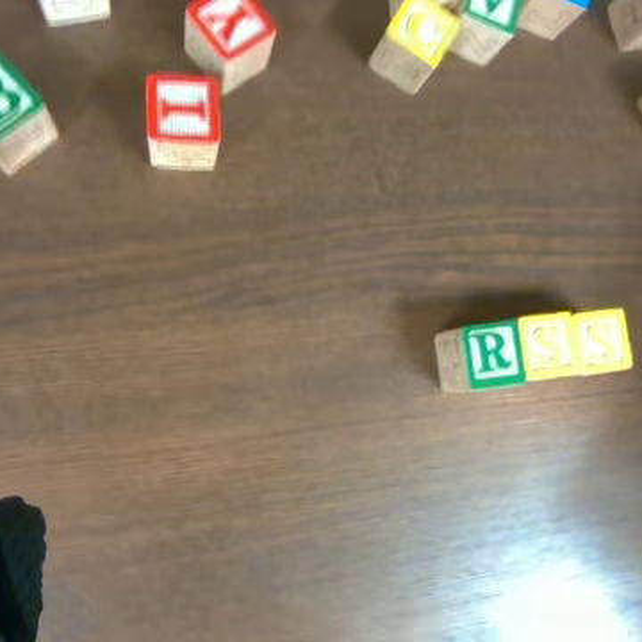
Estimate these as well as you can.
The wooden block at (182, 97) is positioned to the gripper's left.
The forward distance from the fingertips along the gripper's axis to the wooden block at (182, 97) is 197 millimetres.
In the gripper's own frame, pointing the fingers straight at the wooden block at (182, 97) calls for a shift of 63 millimetres to the left and 50 millimetres up.
